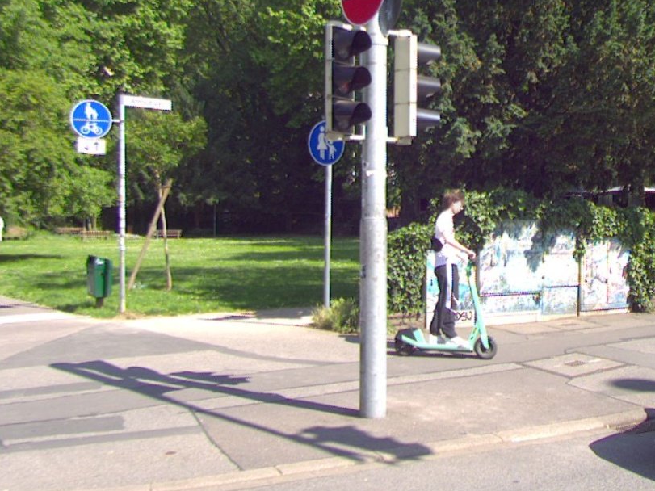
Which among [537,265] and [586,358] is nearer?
[586,358]

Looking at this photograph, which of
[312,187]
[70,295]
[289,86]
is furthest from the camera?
[312,187]

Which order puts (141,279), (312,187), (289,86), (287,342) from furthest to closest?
(312,187), (289,86), (141,279), (287,342)

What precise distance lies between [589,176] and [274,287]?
7461 millimetres

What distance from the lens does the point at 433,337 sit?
9119 mm

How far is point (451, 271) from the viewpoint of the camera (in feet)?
30.0

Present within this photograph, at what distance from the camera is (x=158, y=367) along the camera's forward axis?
29.0ft

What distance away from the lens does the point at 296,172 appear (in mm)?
68338

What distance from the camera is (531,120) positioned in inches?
447

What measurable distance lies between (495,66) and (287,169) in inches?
2272

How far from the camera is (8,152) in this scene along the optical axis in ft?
80.6

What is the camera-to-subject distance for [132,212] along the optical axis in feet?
235

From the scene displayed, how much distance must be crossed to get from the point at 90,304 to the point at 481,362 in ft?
26.8

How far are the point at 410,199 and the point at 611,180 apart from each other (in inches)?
2109

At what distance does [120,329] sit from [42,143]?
54.0ft

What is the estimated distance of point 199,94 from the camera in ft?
224

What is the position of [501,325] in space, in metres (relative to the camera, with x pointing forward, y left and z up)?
(11.19, -2.49, -1.08)

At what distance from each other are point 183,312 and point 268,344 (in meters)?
3.99

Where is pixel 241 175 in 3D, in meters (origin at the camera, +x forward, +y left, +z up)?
(67.24, 6.84, 5.54)

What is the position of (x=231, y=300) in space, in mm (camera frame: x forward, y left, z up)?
(14805, 1665, -952)

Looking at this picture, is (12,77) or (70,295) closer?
(70,295)

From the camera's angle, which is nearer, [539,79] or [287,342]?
[287,342]

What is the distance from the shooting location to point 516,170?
12.4 meters
